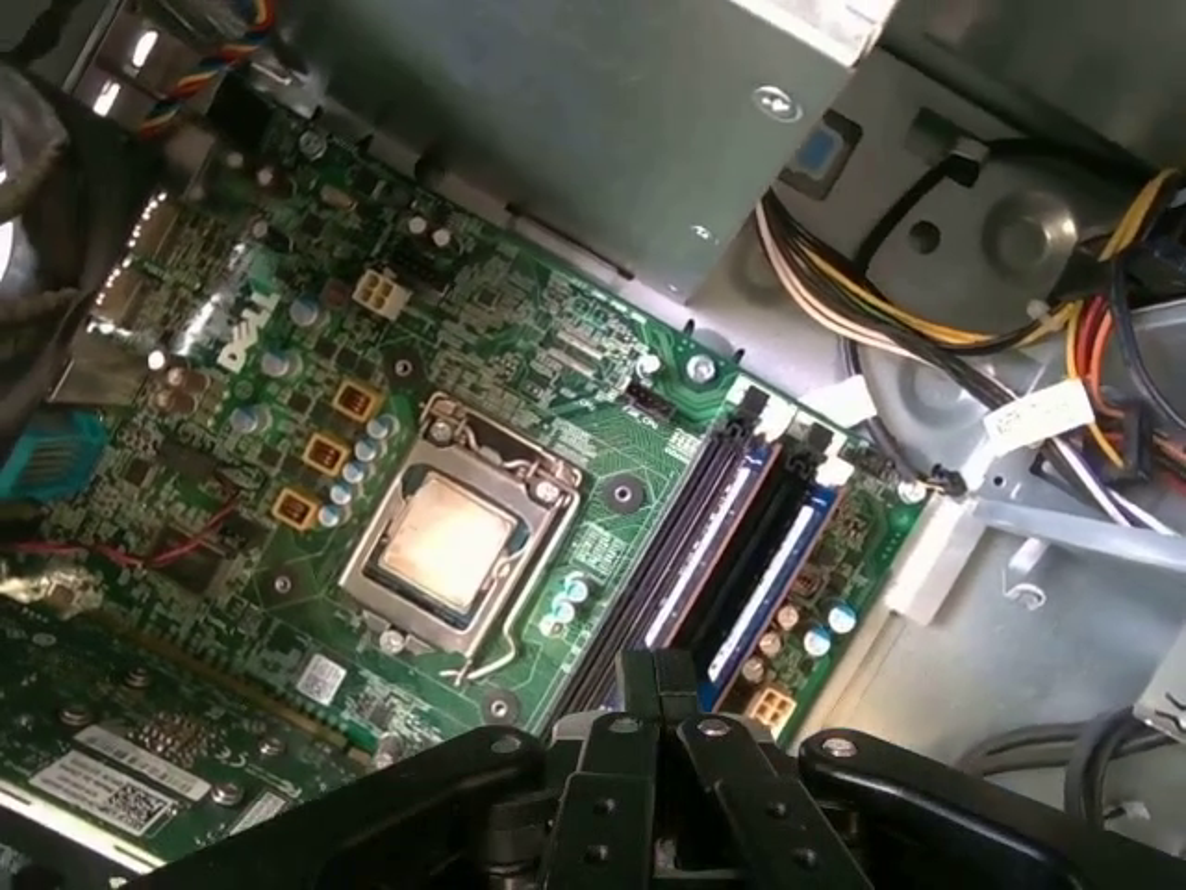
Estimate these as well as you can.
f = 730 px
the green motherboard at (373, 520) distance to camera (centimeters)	21.5
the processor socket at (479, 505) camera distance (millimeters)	214
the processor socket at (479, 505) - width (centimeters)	5.0
